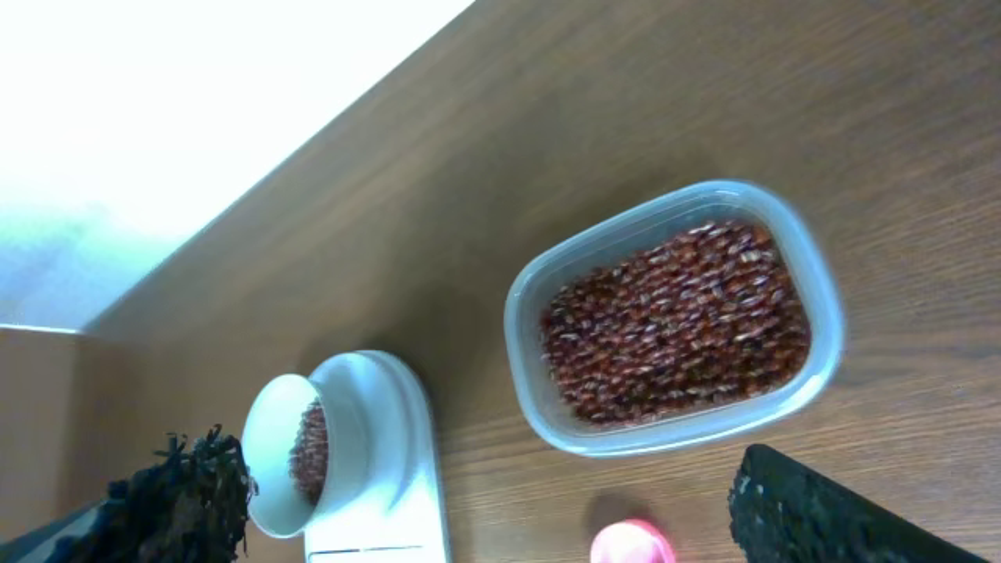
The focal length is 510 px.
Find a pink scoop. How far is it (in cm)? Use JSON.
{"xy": [631, 541], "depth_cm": 30.4}
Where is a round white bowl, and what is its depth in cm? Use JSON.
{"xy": [283, 513], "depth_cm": 40.0}
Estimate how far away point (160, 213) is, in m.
0.70
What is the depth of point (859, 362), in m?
0.26
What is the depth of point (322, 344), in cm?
52.7
